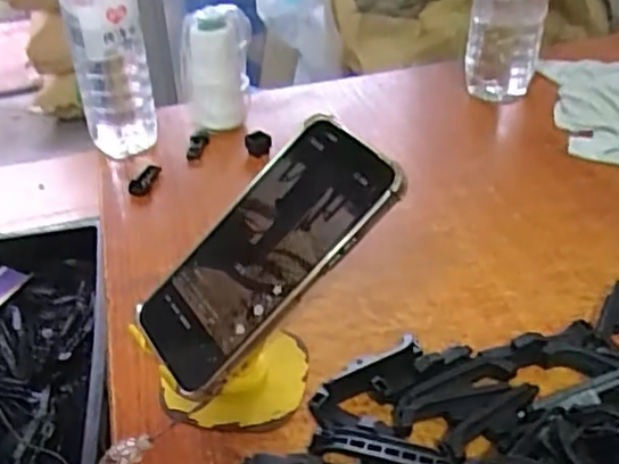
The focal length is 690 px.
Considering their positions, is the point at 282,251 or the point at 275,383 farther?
the point at 275,383

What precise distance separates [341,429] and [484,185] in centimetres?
30.8

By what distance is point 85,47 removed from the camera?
0.622 m

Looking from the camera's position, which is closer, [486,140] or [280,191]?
[280,191]

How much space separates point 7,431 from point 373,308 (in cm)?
55.9

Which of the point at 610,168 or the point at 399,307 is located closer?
the point at 399,307

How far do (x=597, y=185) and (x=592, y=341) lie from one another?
217 millimetres

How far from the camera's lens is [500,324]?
0.479 metres

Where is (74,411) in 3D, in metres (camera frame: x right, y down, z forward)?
(-0.296, 0.226, 0.833)

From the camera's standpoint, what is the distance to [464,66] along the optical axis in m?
0.786

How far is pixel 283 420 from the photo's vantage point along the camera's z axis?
1.343 feet

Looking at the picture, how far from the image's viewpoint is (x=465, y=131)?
70.2 cm

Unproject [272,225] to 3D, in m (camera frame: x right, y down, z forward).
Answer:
(-0.022, -0.003, 0.393)

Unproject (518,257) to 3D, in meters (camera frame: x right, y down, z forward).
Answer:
(0.154, 0.021, 0.546)

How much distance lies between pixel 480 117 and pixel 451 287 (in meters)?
0.275

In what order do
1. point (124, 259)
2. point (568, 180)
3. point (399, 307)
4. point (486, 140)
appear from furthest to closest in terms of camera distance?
point (486, 140)
point (568, 180)
point (124, 259)
point (399, 307)

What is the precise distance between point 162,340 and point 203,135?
0.351m

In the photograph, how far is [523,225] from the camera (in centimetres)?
58.5

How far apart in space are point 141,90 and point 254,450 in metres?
0.395

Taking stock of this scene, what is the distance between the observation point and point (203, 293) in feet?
1.296

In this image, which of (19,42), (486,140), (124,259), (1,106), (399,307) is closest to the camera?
(399,307)

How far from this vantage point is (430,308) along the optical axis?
0.494 metres

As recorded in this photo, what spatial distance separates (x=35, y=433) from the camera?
80.2 centimetres
